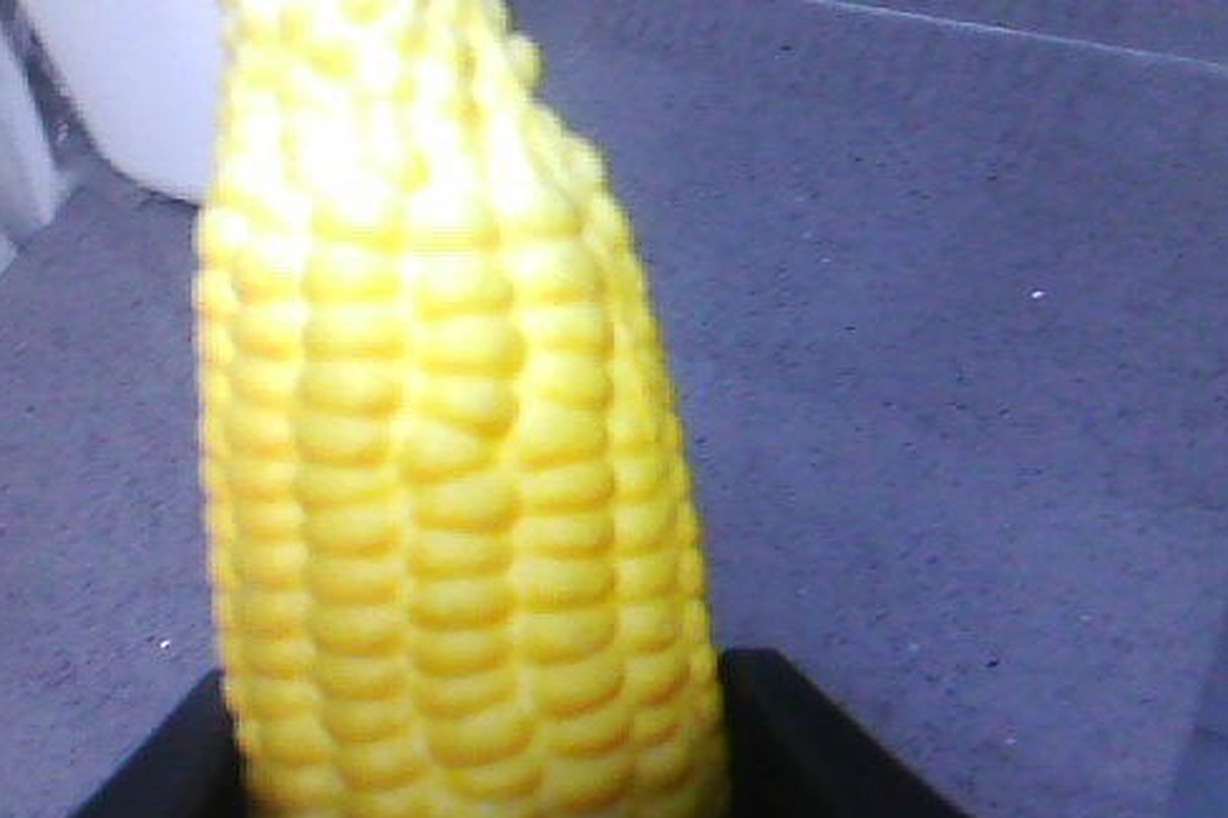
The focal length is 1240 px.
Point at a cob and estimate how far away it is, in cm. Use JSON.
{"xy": [454, 527], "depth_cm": 8.9}
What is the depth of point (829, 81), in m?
0.658
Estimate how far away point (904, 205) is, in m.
0.599
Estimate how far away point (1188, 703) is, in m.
0.443
